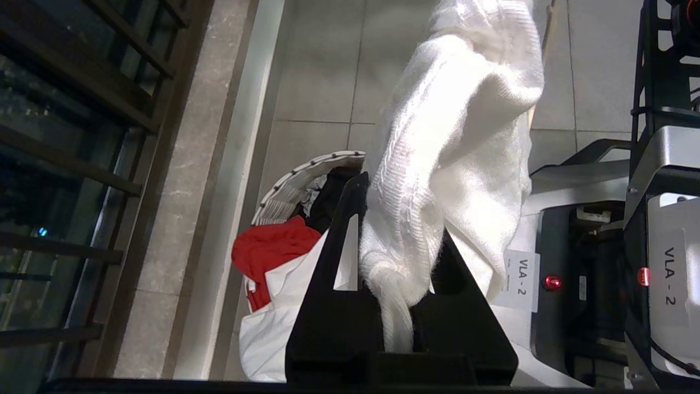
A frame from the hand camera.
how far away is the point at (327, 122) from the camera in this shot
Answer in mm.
1032 mm or so.
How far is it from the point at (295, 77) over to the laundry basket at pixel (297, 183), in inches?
It comes to 22.0 in.
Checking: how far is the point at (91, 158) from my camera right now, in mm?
The point at (91, 158) sits about 622 mm away.
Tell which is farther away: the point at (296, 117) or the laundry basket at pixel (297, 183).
The point at (296, 117) is farther.
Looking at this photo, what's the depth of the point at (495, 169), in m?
Estimated at 0.128 m.
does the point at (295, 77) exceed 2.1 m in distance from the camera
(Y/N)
N
